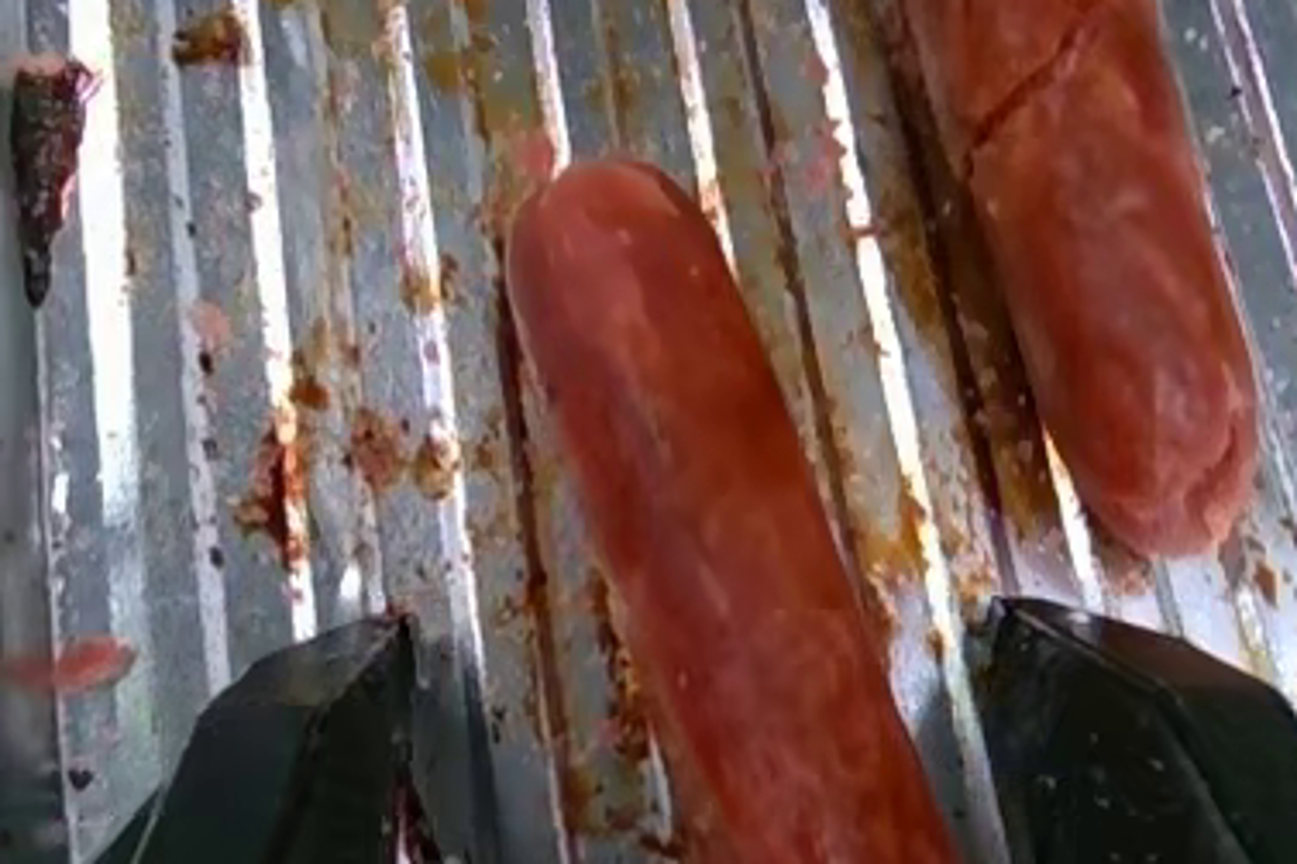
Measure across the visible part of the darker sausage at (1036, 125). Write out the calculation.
Actual span ≈ 1.9 cm
Edges: (950, 153), (1173, 82)
Span in the image = √((1173 - 950)² + (153 - 82)²) = 234 px
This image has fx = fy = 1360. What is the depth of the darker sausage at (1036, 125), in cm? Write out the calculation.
Depth = focal length × actual span / span in the image = 1360 × 1.9 / 234 = 11.0 cm
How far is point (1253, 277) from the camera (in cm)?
12.1
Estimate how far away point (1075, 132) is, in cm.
11.0
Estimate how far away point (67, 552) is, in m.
0.105
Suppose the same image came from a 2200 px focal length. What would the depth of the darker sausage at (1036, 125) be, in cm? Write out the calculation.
Depth = focal length × actual span / span in the image = 2200 × 1.9 / 234 = 17.9 cm
